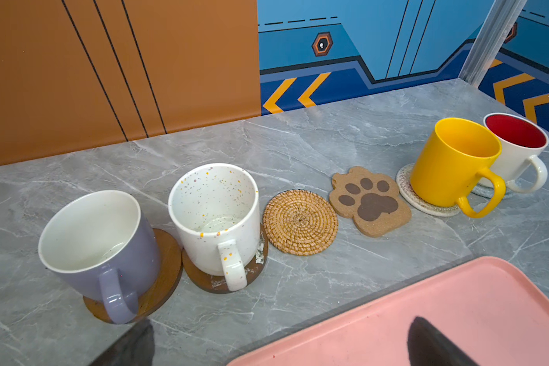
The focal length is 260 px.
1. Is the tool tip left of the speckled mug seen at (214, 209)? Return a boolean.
False
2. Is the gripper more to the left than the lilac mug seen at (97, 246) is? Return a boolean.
False
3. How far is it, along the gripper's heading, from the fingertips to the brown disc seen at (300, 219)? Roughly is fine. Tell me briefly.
Around 25 cm to go.
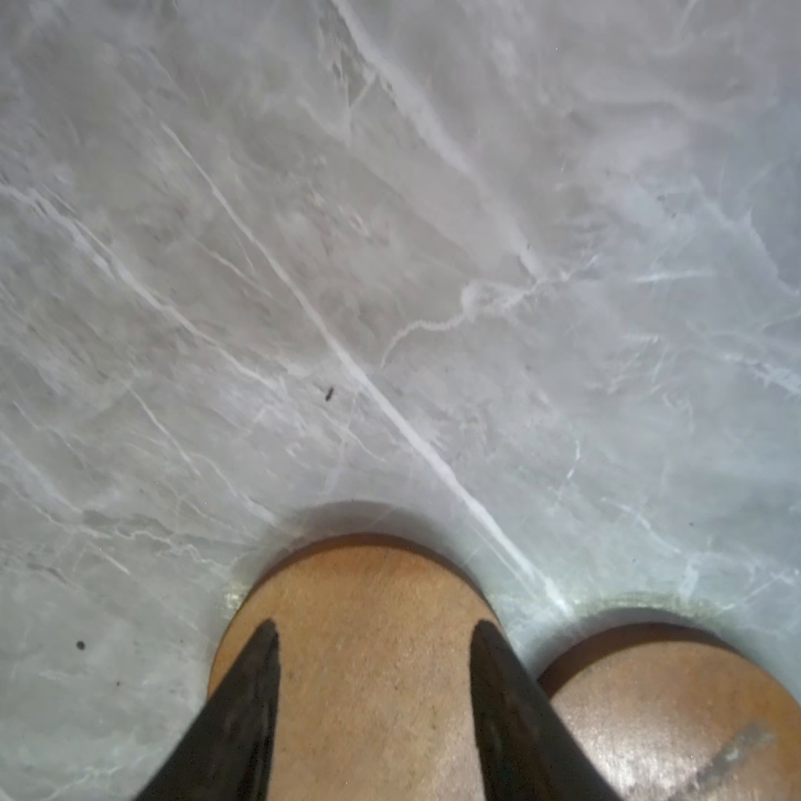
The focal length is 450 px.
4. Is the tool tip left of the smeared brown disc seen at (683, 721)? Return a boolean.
True
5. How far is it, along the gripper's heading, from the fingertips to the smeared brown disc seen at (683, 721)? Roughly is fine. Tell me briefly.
Around 3 cm to go.
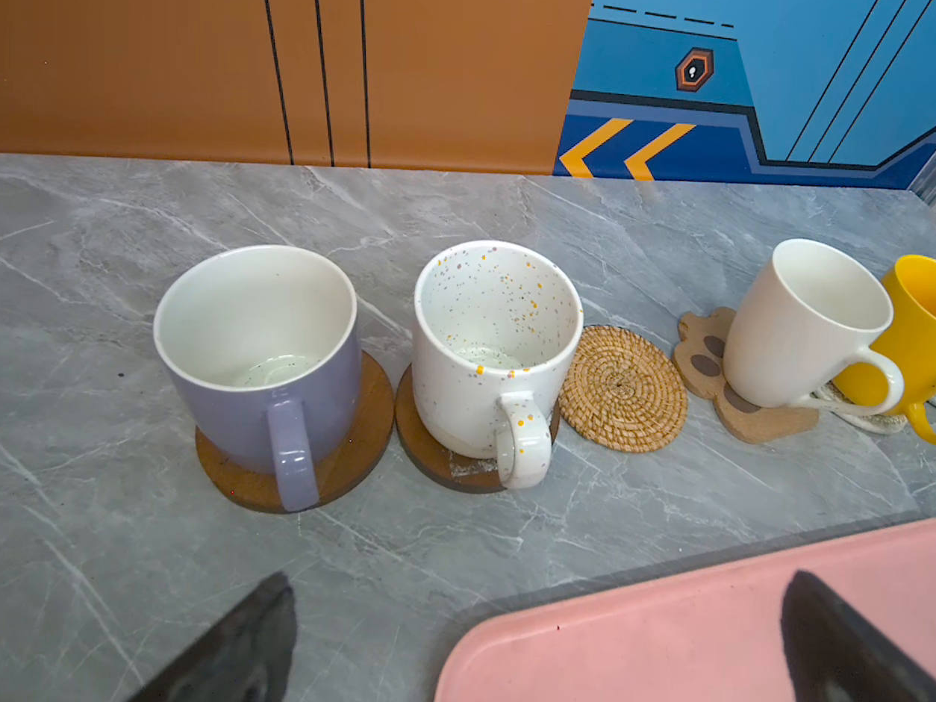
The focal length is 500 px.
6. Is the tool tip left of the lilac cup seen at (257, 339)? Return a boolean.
False
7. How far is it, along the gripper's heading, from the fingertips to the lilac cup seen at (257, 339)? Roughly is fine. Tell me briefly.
Around 20 cm to go.
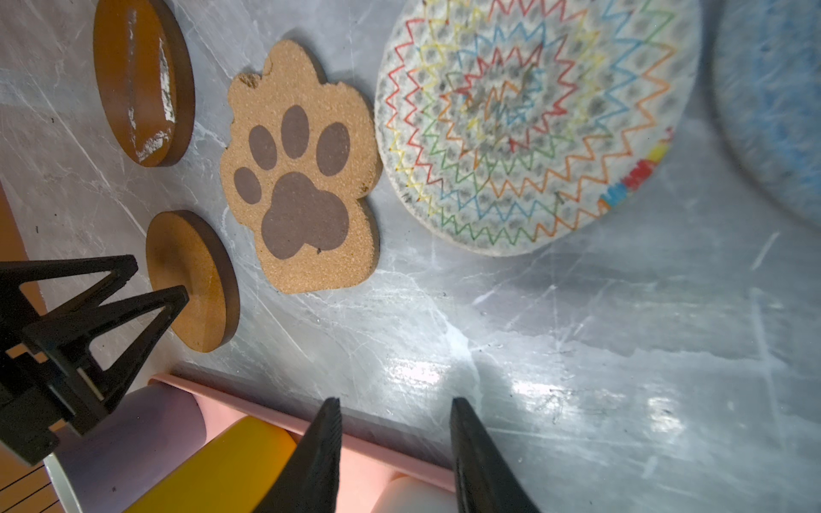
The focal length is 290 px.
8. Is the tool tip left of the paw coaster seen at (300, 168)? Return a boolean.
False
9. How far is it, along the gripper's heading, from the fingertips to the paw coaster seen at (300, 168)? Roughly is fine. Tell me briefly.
Around 9 cm to go.
